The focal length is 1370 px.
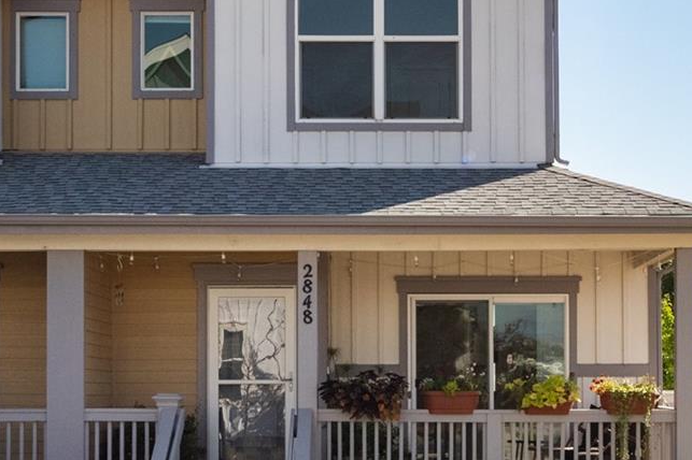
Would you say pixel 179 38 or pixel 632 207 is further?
pixel 179 38

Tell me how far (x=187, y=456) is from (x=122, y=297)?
83.4 inches

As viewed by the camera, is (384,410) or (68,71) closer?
(384,410)

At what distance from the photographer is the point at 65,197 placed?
1430cm

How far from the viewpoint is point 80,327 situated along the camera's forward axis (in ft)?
45.5

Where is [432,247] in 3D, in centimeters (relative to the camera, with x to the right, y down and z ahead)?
(87, 18, 1372)

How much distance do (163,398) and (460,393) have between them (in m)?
3.02

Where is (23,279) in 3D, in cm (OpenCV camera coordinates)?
(-367, 57, 1578)

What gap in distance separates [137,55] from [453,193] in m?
4.51

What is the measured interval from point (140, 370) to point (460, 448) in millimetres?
3833

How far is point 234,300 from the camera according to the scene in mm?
15899

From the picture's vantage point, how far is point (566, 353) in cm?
1564

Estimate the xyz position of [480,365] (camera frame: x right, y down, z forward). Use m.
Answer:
(1.56, 1.57, 15.76)

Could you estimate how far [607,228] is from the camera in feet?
43.9

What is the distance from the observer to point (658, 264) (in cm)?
1576

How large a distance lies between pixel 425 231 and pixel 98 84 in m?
5.07

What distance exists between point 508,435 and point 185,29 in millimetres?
6151

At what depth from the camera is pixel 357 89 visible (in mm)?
15870

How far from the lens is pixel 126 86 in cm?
1644

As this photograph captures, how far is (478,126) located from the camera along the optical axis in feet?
51.5
